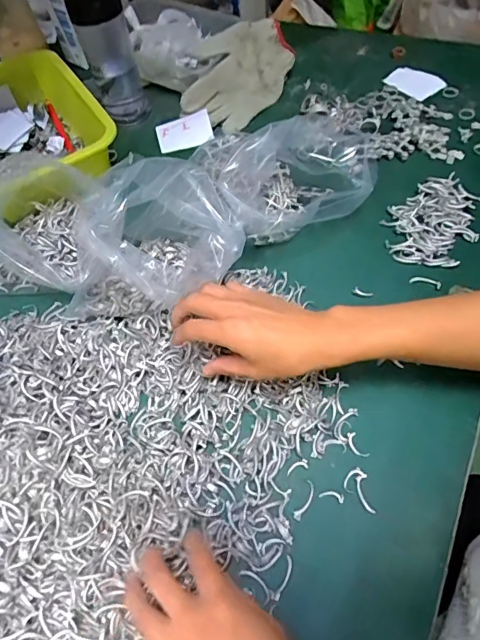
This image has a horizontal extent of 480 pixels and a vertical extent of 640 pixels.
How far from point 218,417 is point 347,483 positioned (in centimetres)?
12.2

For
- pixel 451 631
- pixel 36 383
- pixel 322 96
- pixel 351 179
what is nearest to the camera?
pixel 451 631

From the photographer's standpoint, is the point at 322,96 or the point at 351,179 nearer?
the point at 351,179

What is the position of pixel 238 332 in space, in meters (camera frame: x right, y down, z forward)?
(-0.001, 0.010, 0.366)

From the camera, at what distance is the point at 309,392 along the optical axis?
41.5cm

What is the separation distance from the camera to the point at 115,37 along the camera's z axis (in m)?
0.62

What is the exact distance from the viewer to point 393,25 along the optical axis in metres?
1.52

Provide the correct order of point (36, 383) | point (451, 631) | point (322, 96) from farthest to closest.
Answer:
1. point (322, 96)
2. point (36, 383)
3. point (451, 631)

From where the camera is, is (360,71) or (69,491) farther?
(360,71)

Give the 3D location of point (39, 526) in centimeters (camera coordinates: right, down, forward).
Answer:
(-15.8, 16.3, 36.7)

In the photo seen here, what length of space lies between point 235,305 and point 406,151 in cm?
34.9

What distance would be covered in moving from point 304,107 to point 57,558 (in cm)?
59.6

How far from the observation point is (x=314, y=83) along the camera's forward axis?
0.70 m

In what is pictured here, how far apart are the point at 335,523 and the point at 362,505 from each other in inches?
1.02

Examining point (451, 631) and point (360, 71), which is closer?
point (451, 631)

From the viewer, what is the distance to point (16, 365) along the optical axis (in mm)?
433

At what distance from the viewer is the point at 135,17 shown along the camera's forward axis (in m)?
0.71

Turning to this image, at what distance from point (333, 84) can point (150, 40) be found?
11.67 inches

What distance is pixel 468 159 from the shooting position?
0.56 metres

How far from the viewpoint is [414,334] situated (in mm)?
351

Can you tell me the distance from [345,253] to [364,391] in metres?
0.16

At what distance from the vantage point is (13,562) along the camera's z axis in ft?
1.14

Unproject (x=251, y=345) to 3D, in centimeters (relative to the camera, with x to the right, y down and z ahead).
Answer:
(0.9, 2.0, 36.4)
